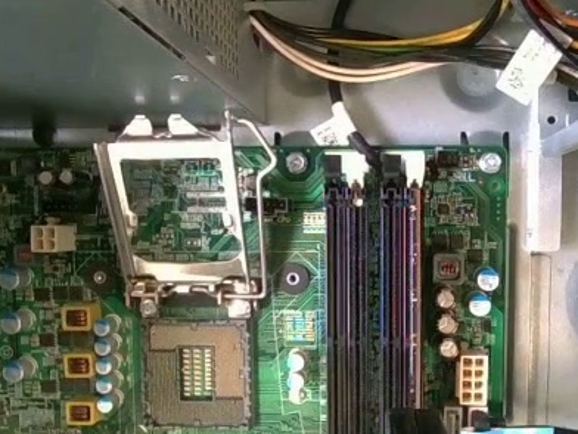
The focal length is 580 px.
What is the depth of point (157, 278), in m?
0.217
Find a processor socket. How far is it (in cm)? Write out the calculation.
Pixel: (198, 372)
Edge pixels: (146, 373), (249, 373)
Size in pixels = 249 − 146 = 103 px
True size ≈ 4.0 cm
Distance from the camera = focal length × true size / size in pixels = 580 × 4.0 / 103 = 22.5 cm
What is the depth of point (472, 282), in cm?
21.8
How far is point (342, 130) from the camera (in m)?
0.216
